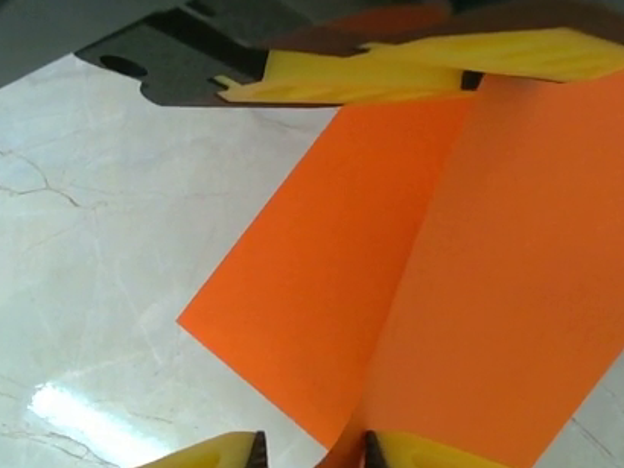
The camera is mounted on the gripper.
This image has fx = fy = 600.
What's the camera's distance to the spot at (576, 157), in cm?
14.2 centimeters
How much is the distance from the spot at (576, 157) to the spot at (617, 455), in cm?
7.4 centimeters
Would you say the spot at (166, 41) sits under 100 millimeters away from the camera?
yes
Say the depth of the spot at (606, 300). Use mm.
145 millimeters
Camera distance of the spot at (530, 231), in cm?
14.1 centimeters
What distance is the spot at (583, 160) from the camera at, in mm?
142 millimeters
